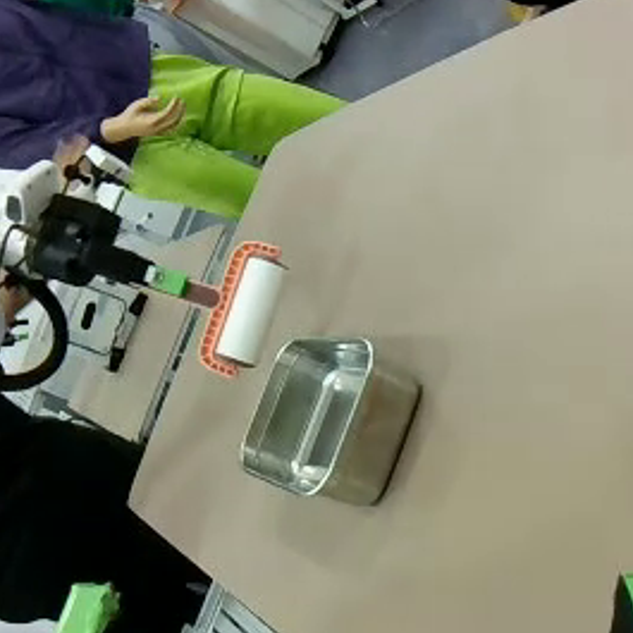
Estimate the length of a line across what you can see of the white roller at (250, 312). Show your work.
Physical span ≈ 10.3 cm
Edge pixels: (234, 362), (268, 260)
Span in pixels = √((268 − 234)² + (362 − 260)²) = 108 px
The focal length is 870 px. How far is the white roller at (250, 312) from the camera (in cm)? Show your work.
Distance from the camera = focal length × physical span / span in pixels = 870 × 10.3 / 108 = 83.0 cm
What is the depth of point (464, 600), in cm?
53.6
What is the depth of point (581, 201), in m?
0.598
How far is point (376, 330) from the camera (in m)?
0.778
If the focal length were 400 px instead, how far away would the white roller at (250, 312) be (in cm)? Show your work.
Distance from the camera = focal length × physical span / span in pixels = 400 × 10.3 / 108 = 38.1 cm
